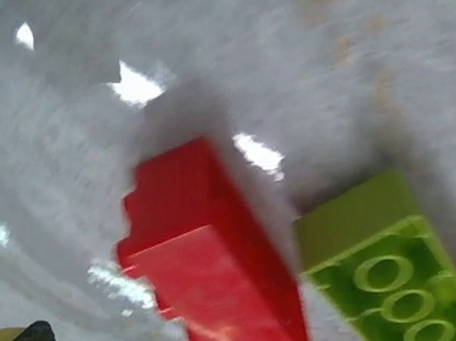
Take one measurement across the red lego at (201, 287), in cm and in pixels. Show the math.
Physical span ≈ 3.3 cm
Edges: (160, 313), (270, 244)
Span in the image = sqrt((270 - 160)^2 + (313 - 244)^2) = 130 px
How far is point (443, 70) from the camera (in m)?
0.135
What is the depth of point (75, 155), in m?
0.135
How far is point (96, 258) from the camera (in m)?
0.155
